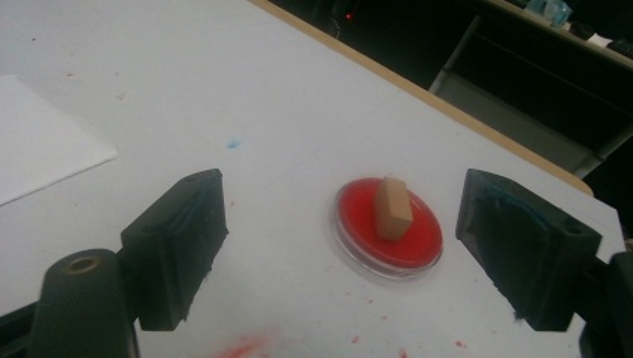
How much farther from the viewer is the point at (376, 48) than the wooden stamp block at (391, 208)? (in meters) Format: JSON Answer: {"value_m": 1.52}
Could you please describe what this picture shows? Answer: Two dark gripper jaws are positioned over a white table, where a small wooden block sits on a round red item with a clear rim, with some red and blue stains and a white sheet nearby.
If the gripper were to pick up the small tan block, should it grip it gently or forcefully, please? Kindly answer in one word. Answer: Gently
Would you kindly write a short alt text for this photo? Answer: A robot gripper above a stained white table with a small block on a round red dish.
